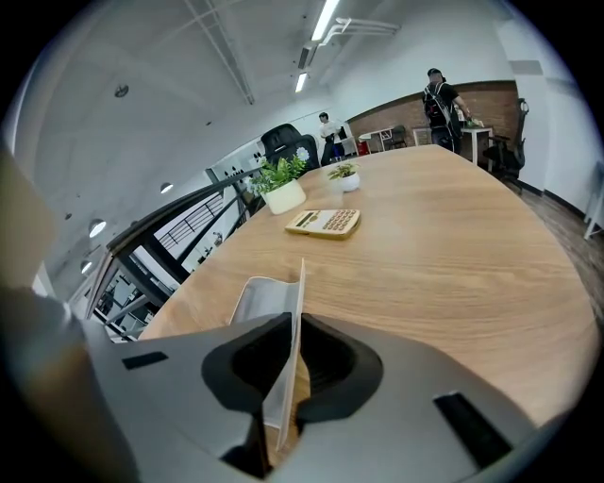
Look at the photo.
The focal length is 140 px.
(1) Please tell me the depth of point (394,128) as seen from the camera. [m]
Solution: 2.753 m
(2) Determine whether point (397,144) is positioned farther from the camera than point (230,181).
Solution: yep
(3) How long would a straight line from point (414,290) to point (397,144) be (m)?
Solution: 4.533 m
(4) Point (414,290) is how far from the camera (m)?
Solution: 0.119 m
(5) From where this photo was taken, how far away is point (406,236) (m)?
Solution: 0.175 m
